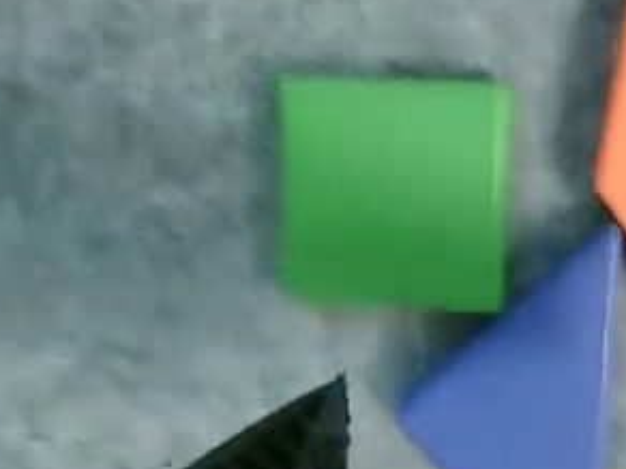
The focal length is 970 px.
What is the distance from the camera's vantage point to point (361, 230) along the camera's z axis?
15.2 cm

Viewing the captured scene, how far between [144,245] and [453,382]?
5.8 centimetres

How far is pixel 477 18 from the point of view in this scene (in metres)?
0.152

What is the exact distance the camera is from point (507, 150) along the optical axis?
0.153 metres

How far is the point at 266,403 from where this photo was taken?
0.171 m

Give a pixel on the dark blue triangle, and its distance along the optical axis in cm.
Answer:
(532,410), 15.1 cm

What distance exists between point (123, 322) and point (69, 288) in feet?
0.037

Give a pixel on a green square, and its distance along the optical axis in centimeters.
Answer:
(393,191), 15.0 centimeters

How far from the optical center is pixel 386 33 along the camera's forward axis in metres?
0.155

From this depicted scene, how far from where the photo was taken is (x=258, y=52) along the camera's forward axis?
16.0cm

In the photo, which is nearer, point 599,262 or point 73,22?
point 599,262

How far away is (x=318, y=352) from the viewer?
0.548ft

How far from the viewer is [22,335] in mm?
179

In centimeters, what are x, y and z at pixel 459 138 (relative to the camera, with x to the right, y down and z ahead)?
(2.2, -1.5, 14.6)

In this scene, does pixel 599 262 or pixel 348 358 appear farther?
pixel 348 358

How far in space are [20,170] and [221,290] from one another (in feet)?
0.134

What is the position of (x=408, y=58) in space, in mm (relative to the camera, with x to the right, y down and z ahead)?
(15, -28, 155)

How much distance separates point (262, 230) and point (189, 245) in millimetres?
13
